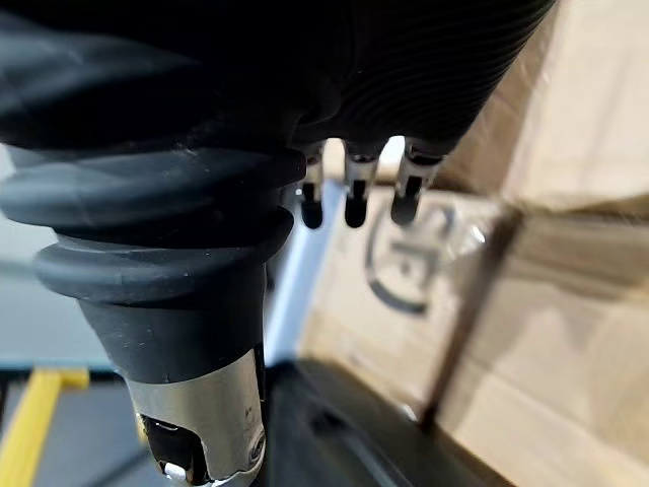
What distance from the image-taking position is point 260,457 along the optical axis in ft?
0.293

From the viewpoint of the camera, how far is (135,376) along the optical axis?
0.064 meters

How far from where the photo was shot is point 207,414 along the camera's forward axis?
0.071m

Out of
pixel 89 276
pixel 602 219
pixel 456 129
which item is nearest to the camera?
pixel 89 276

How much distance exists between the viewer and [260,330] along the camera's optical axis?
0.246ft

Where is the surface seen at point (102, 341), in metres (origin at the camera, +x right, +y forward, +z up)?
(-0.043, 0.061, -0.017)

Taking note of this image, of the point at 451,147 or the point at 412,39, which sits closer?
the point at 412,39

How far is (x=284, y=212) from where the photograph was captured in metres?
0.067

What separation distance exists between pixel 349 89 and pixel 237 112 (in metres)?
0.027

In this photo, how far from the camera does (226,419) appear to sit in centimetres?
7.4

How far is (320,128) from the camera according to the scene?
0.076 m

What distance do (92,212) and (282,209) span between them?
3.4 cm

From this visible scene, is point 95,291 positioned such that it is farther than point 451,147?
No

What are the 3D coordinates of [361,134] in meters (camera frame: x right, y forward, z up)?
(0.011, 0.080, 0.032)

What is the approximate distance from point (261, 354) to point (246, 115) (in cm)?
5.7

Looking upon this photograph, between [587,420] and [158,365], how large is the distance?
143mm

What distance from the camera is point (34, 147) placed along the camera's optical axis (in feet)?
0.135

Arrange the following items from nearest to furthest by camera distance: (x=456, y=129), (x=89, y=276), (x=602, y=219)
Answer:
(x=89, y=276) → (x=456, y=129) → (x=602, y=219)

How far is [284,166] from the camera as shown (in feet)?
0.187

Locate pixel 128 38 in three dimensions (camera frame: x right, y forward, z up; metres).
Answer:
(-0.021, 0.033, 0.024)

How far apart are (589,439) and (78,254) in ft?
0.532

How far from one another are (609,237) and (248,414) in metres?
0.140
